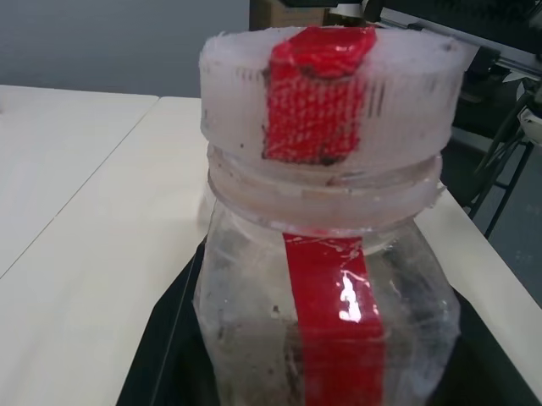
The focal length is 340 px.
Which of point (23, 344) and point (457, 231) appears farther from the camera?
point (457, 231)

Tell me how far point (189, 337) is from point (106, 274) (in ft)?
0.73

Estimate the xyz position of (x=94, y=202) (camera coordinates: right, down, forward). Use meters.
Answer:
(-0.174, -0.001, 0.324)

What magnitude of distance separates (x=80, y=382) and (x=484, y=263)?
310 mm

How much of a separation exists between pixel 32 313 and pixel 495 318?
32.0 cm

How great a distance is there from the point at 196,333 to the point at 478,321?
55mm

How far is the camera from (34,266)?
9.97 inches

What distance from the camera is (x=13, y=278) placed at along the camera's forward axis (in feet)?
0.80

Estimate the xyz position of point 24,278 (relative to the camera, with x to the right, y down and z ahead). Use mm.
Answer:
(-183, 56, 243)

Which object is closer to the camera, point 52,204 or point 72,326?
point 72,326

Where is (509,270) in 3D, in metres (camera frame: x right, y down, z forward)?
(0.199, 0.057, 0.279)

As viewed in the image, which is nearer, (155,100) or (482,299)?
(482,299)

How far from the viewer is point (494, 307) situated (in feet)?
0.81

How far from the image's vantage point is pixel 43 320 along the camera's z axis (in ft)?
0.71

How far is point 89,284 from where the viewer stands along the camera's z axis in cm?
24.1

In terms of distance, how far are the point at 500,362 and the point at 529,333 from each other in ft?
0.73

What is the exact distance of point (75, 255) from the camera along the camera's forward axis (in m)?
0.26

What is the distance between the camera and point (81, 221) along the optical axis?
30.0cm

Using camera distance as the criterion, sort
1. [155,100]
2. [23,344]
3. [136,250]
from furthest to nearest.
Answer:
[155,100] > [136,250] > [23,344]

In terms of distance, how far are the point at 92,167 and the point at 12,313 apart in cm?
20.0

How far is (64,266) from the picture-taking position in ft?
0.84

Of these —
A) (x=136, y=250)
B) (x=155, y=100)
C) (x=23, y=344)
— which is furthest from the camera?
(x=155, y=100)

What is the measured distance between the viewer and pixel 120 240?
0.28 m
